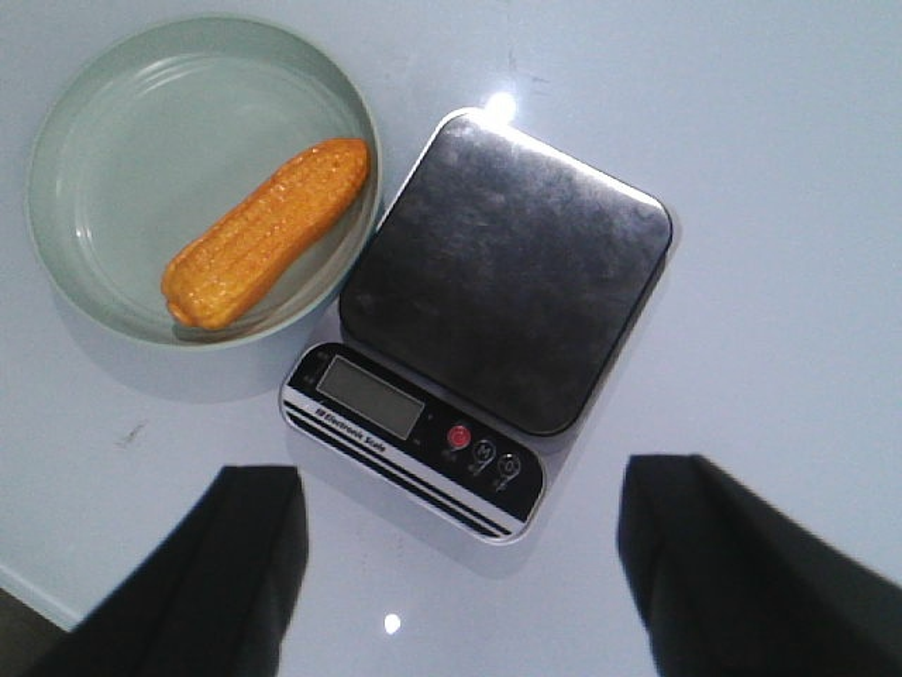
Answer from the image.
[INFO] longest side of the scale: 195 mm
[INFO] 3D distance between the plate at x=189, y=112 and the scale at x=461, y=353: 226 mm
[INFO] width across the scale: 138 mm
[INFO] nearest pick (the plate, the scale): The scale
